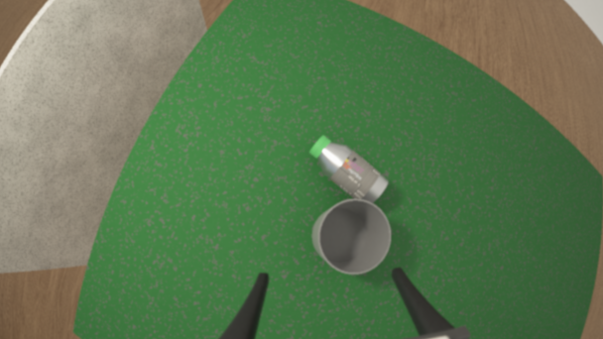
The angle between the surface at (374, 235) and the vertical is 3°.
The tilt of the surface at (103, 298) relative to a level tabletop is 0°.
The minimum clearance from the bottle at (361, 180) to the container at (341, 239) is 7 mm.
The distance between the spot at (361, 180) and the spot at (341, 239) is 87 mm.
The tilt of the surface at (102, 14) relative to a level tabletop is 90°.
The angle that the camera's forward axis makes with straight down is 14°.
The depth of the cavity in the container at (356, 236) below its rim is 72 mm.
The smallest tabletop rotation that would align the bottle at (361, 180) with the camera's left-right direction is 40°.
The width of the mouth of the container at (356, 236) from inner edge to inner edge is 81 mm.
